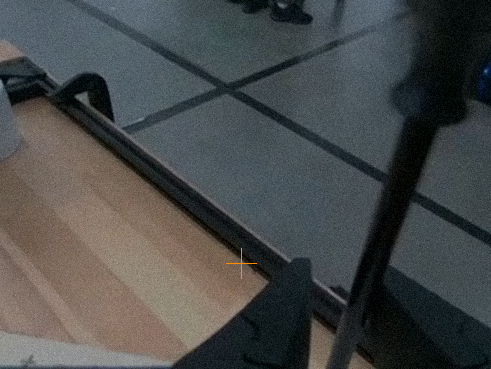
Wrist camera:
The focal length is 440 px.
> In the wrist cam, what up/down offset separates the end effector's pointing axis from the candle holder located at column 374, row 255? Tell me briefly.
0.6 inches up.
